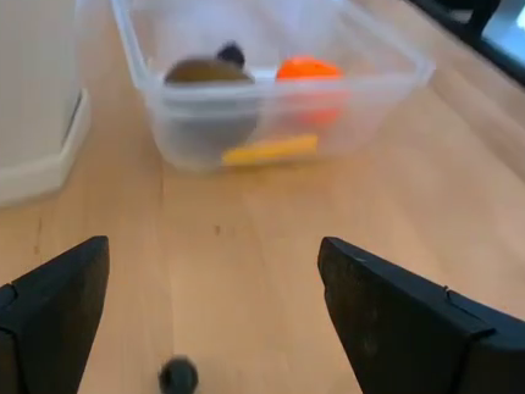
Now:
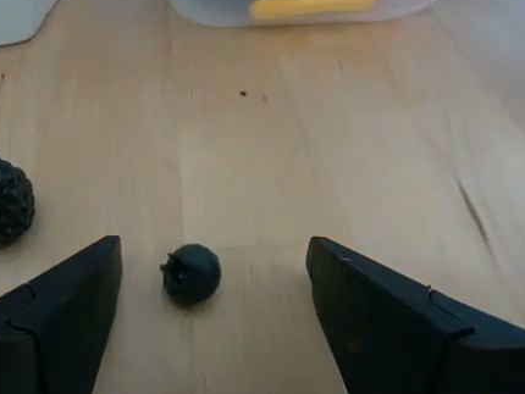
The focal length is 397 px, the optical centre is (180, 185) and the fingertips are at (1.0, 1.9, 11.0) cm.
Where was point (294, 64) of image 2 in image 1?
[256, 198]
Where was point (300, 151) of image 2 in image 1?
[260, 274]
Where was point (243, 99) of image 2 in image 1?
[217, 231]
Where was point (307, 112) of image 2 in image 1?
[264, 240]
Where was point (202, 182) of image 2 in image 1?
[187, 304]
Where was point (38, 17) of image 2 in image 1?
[64, 174]
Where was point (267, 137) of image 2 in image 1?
[235, 263]
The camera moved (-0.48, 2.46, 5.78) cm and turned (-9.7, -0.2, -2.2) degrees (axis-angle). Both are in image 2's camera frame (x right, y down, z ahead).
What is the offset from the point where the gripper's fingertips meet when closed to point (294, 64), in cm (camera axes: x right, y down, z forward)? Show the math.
In image 1: (256, 198)
Lens distortion: small
Corrected for the turn = (256, 198) rotated by (9.7, 0.2, 2.2) degrees = (259, 133)
Disparity in y = 133 - 64 = 69 px
Pixels from centre = 133 - 185 = -52 px
Depth = (focal length * move down - pixels from centre * move ahead) / disparity = (397 * 2.46 - (-52) * 5.78) / 69 = (976.62 - (-300.56)) / 69 = 1277.18 / 69 = 18.5 cm
Right of the camera = (x - centre x) * depth / focal length = (294 - 180) * 18.5 / 397 = 5.3 cm
Down from the camera = (y - centre y) * depth / focal length = (64 - 185) * 18.5 / 397 = -5.6 cm
Offset = (right, down, depth) - fingertips = (5.3, -5.6, 18.5) - (1.0, 1.9, 11.0) = (4.3, -7.5, 7.5) cm
Is that point where the fingertips would close? no
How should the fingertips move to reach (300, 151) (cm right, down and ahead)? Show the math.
In image 1: (260, 274)
Lens distortion: small
Corrected for the turn = (260, 274) rotated by (9.7, 0.2, 2.2) degrees = (257, 208)
Disparity in y = 208 - 151 = 57 px
Pixels from centre = 208 - 185 = 23 px
Depth = (focal length * move down - pixels from centre * move ahead) / disparity = (397 * 2.46 - 23 * 5.78) / 57 = (976.62 - 132.94) / 57 = 843.68 / 57 = 14.8 cm
Right of the camera = (x - centre x) * depth / focal length = (300 - 180) * 14.8 / 397 = 4.5 cm
Down from the camera = (y - centre y) * depth / focal length = (151 - 185) * 14.8 / 397 = -1.3 cm
Offset = (right, down, depth) - fingertips = (4.5, -1.3, 14.8) - (1.0, 1.9, 11.0) = (3.5, -3.2, 3.8) cm
Is that point where the fingertips would close? no
